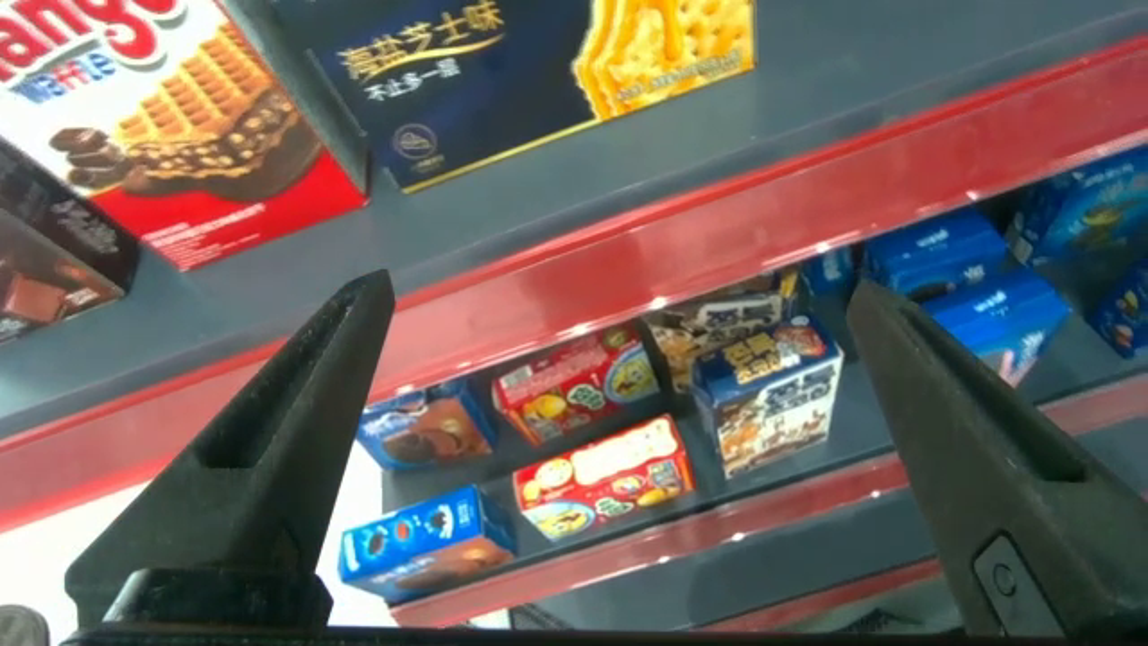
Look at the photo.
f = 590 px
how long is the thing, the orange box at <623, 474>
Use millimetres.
147 millimetres

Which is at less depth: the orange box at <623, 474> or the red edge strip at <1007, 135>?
The red edge strip

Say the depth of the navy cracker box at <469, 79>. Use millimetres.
221 millimetres

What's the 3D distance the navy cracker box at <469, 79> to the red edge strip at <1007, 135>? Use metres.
0.198 metres

